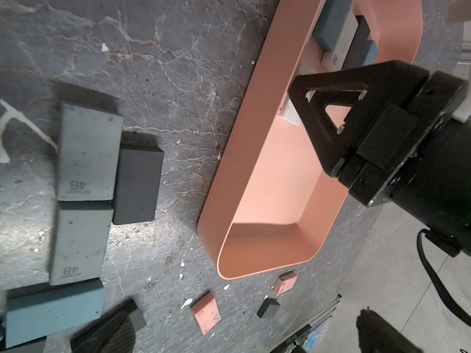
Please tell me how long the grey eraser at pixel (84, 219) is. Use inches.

2 inches

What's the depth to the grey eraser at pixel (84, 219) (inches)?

5 inches

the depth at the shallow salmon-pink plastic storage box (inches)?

10 inches

